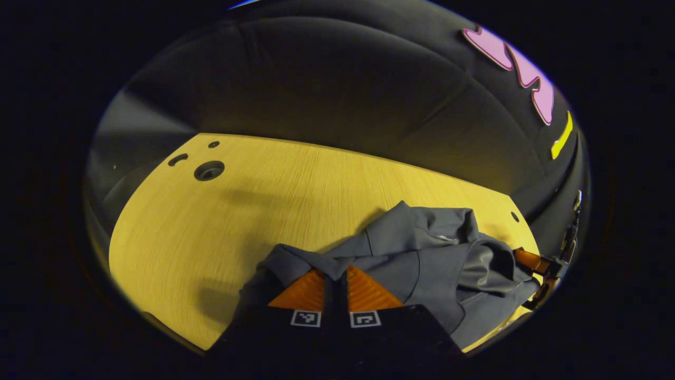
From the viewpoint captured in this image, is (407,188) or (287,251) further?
(407,188)

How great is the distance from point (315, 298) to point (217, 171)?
0.253m

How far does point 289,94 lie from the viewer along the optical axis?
20.2 centimetres

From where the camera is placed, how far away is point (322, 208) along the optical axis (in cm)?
21.8

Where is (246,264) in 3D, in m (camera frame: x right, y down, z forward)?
(-0.093, 0.082, 0.142)

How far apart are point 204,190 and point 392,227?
0.852ft

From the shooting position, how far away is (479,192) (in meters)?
0.349

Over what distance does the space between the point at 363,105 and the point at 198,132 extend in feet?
1.204

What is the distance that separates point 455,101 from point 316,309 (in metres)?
0.322

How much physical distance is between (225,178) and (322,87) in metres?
0.208

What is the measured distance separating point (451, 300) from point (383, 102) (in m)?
0.315

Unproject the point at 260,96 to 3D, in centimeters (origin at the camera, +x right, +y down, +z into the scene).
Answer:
(-11.9, -17.4, 20.2)

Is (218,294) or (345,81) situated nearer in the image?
(218,294)

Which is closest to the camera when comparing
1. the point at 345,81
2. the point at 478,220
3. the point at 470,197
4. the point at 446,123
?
the point at 345,81

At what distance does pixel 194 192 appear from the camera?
18.5cm

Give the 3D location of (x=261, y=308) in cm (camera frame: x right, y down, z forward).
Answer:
(-3.9, 6.7, 6.2)

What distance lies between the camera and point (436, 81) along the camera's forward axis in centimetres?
15.3

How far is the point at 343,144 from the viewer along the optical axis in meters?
0.300

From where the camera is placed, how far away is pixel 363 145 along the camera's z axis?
29.5 cm

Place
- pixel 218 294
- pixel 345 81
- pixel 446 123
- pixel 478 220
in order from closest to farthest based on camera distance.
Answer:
1. pixel 218 294
2. pixel 345 81
3. pixel 446 123
4. pixel 478 220

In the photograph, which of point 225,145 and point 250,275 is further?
point 225,145

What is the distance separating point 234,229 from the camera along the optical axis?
166 mm

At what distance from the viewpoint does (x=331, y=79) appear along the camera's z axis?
0.178 m
